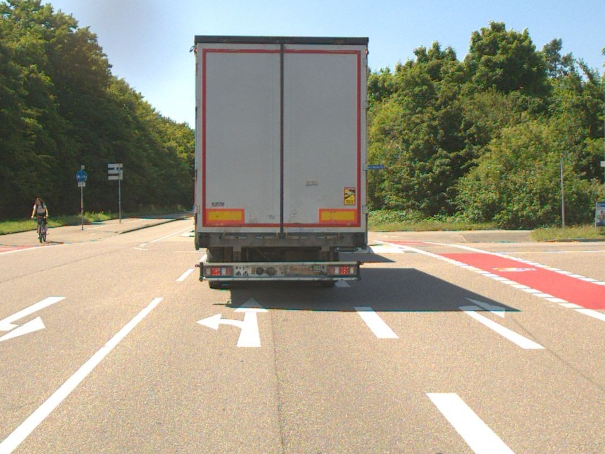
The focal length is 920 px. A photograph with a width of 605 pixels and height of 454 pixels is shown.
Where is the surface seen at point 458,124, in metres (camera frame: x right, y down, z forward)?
(8.48, -5.30, 50.16)

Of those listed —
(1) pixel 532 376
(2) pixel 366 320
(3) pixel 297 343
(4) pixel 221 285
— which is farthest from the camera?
(4) pixel 221 285

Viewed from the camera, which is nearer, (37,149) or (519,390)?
(519,390)

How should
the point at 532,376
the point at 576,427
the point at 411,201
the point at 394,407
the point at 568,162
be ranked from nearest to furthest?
the point at 576,427, the point at 394,407, the point at 532,376, the point at 568,162, the point at 411,201

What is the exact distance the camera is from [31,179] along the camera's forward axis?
61674mm

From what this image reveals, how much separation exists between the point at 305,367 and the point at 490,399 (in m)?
1.99

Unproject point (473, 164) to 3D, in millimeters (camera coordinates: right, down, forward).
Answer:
(9244, -3223, 50047)

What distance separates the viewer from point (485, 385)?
787 cm

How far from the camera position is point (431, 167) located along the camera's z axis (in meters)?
49.6

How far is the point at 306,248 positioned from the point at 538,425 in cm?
810

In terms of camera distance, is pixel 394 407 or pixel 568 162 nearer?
pixel 394 407

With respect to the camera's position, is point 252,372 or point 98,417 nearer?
point 98,417

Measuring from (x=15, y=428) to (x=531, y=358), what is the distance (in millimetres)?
5105

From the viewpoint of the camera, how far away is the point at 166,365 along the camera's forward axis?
852 centimetres

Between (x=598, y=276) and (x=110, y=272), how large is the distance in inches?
393

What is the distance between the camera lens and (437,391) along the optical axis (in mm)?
7561

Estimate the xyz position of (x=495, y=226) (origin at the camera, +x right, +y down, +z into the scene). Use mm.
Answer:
(8988, -41, 43114)

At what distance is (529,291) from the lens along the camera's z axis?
50.6 feet

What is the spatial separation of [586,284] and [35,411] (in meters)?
12.4

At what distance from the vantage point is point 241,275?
43.5 ft

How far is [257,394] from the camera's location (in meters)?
7.50

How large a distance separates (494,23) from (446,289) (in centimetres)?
4694

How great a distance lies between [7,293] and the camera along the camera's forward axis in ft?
49.5
